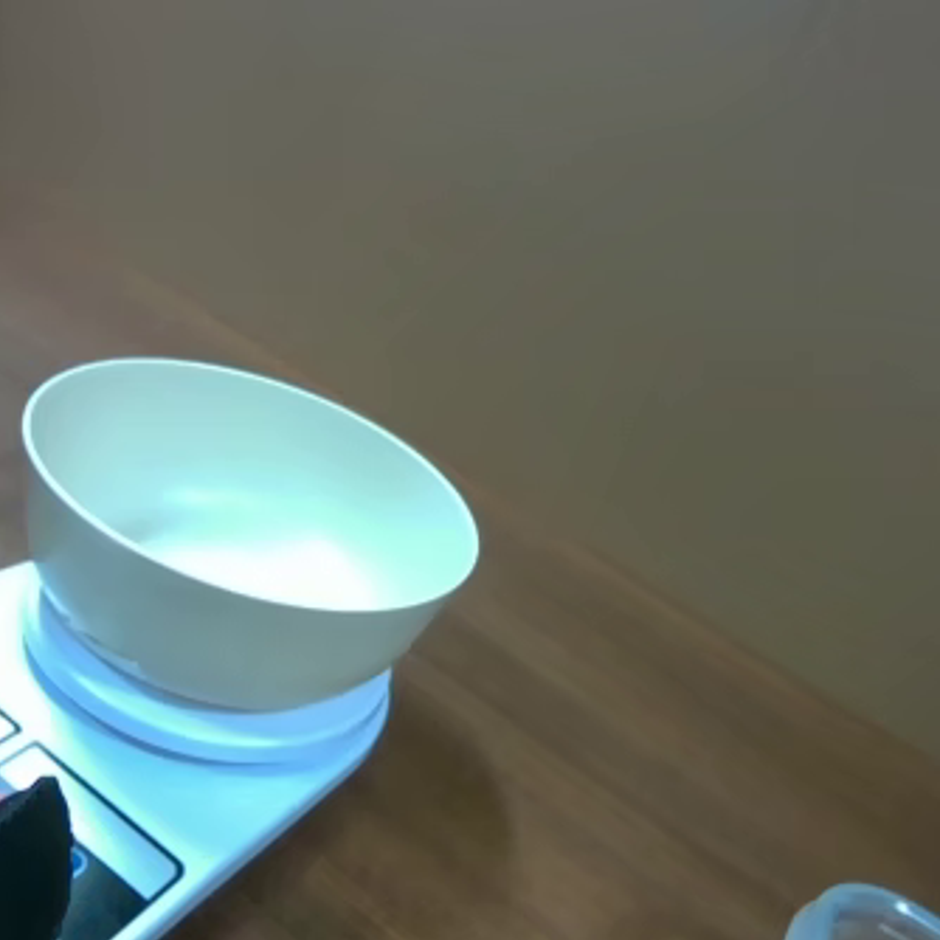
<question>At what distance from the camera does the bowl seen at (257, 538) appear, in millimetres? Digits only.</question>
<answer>399</answer>
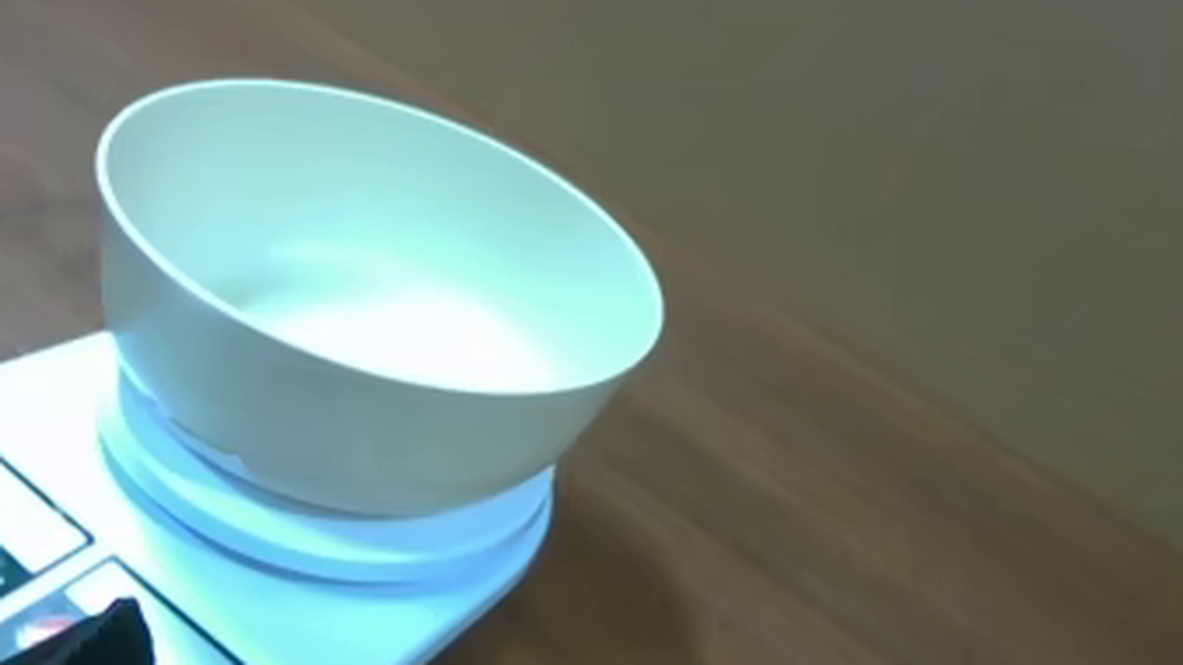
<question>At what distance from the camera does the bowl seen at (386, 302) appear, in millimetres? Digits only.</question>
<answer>399</answer>
